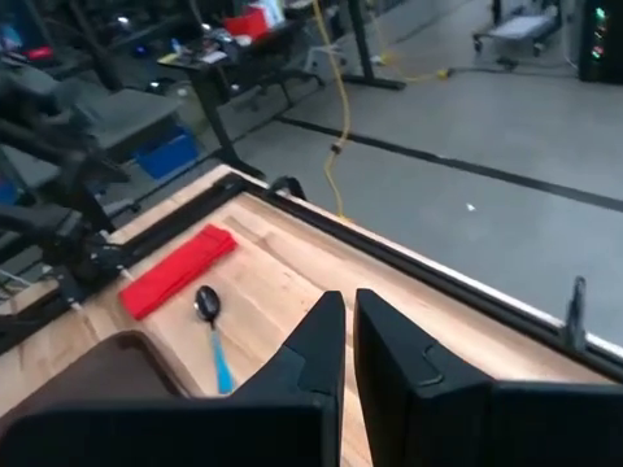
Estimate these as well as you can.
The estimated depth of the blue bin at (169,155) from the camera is 325.7 cm.
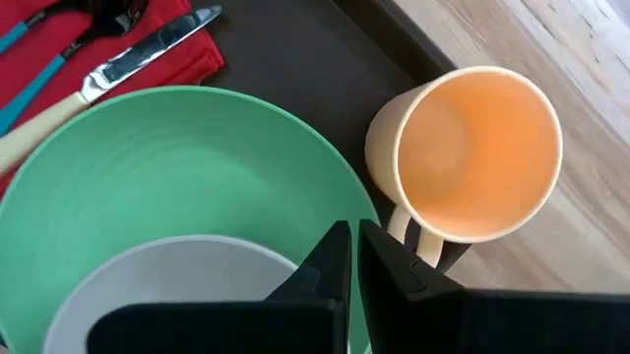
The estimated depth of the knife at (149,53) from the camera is 21.4 cm.
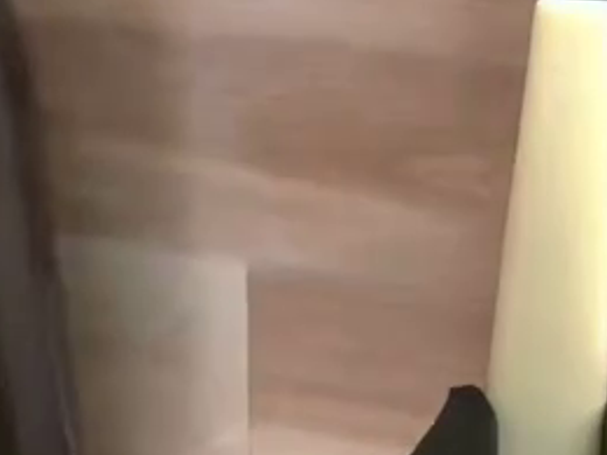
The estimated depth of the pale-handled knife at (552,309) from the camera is 9.3 cm.
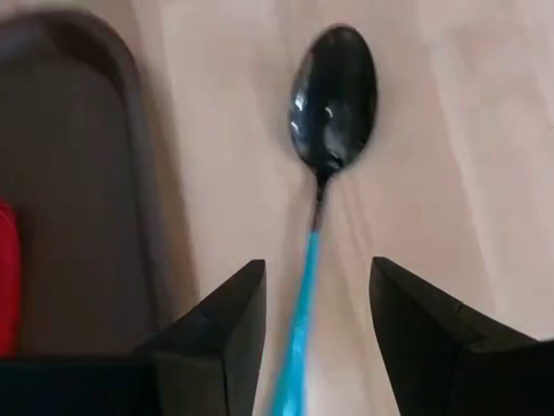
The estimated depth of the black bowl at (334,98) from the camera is 16.6 cm.
